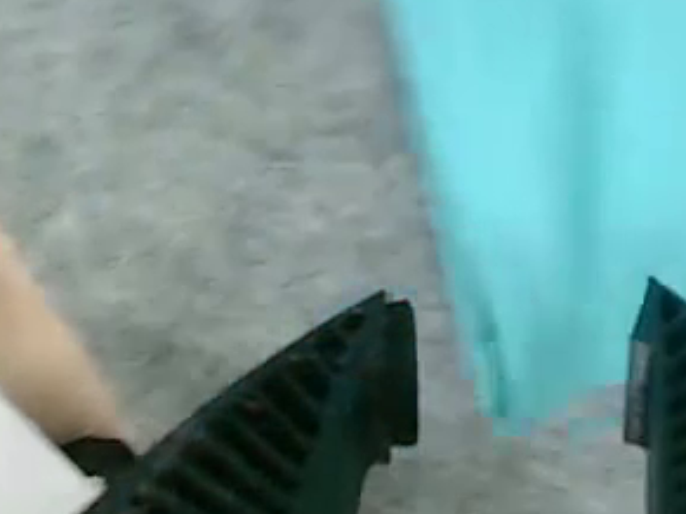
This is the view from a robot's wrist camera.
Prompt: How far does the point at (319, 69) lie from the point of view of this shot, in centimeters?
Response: 16.7 cm.

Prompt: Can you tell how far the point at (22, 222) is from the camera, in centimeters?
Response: 19.0 cm.

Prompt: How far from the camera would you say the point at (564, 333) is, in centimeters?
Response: 18.5 cm.

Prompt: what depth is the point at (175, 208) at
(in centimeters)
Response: 18.4 cm.

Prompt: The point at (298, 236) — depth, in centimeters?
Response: 18.3 cm.

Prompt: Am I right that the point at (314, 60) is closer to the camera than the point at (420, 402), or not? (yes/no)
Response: Yes.

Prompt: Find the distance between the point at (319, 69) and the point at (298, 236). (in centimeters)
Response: 3.1 cm.

